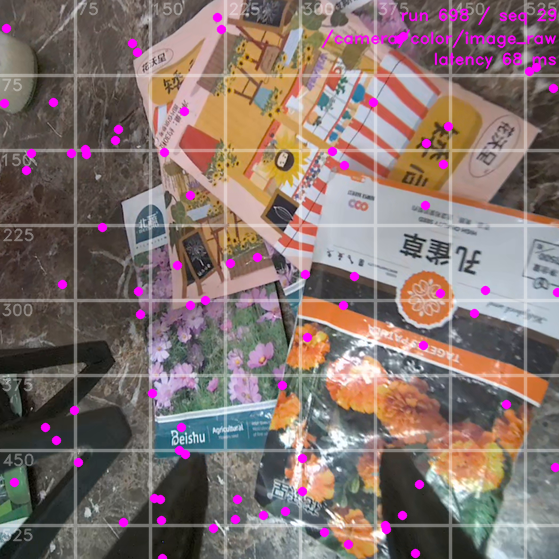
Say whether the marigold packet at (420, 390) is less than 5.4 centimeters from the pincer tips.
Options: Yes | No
No
